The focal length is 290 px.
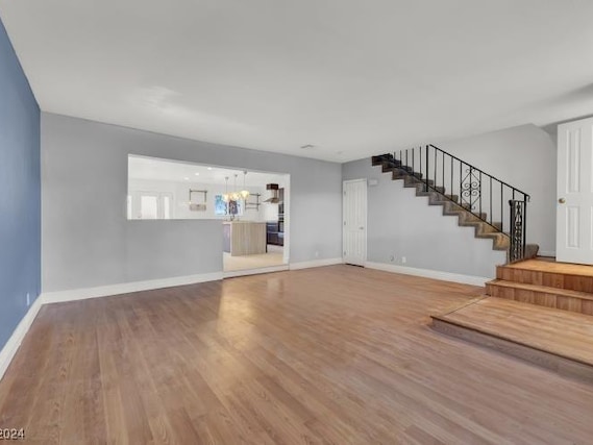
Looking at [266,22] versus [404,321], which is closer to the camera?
[266,22]

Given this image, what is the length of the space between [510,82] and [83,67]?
4289mm

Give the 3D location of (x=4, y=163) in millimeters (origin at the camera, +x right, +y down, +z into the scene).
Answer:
(-2304, -469, 2347)

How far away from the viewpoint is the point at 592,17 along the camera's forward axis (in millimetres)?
2081

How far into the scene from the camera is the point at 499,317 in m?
3.21

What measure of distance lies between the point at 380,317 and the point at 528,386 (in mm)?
1580

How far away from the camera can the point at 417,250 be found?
6.04 metres

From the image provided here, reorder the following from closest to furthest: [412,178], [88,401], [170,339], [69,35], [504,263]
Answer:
[88,401] < [69,35] < [170,339] < [504,263] < [412,178]

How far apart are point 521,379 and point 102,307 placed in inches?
180

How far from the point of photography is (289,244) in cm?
668

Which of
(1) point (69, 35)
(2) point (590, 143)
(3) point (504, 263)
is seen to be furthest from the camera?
(3) point (504, 263)

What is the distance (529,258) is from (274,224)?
26.3 feet

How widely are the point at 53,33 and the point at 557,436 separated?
170 inches

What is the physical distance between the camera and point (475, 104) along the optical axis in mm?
3689

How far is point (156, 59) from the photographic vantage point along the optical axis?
2.68 m

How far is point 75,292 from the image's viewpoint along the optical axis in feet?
13.9

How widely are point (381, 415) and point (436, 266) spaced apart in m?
4.53

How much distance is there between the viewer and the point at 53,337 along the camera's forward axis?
2.95 meters

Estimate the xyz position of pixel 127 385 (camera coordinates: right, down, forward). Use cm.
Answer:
(-121, 116, 212)

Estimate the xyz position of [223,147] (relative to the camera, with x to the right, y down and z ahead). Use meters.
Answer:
(-1.40, -1.45, 5.69)

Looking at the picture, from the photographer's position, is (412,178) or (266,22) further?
(412,178)

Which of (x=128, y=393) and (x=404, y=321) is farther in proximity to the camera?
(x=404, y=321)

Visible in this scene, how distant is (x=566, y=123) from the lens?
4.06 metres
